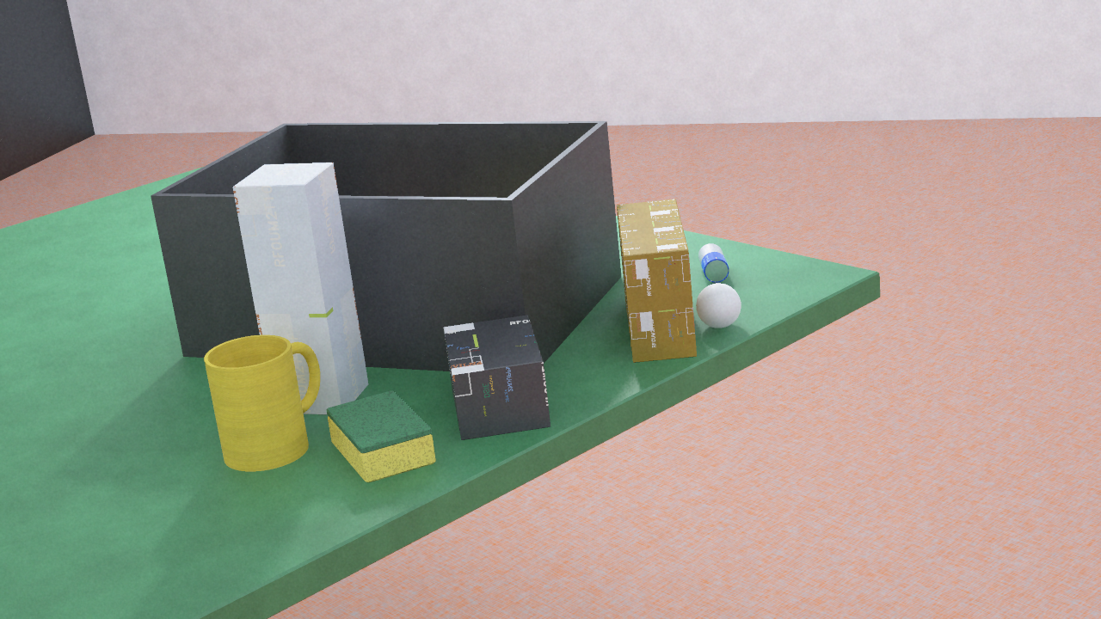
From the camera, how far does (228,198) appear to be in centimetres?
152.3

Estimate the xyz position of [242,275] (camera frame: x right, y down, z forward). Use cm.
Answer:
(-29.7, -3.3, 155.1)

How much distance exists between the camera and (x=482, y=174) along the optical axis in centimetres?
170.5

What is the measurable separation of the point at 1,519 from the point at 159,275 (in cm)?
59.2

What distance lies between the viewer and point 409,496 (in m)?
1.276

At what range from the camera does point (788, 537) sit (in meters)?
2.572

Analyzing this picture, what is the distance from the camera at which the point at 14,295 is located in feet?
6.085

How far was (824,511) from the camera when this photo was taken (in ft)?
8.663

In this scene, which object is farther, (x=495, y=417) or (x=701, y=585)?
(x=701, y=585)

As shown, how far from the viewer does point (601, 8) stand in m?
4.971

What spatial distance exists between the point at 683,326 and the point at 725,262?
198 millimetres

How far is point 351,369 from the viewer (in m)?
1.457

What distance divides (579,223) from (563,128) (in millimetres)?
128

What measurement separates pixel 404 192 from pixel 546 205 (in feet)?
0.983

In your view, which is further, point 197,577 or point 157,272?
point 157,272

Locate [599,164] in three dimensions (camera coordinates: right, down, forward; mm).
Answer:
(49, -147, 1622)
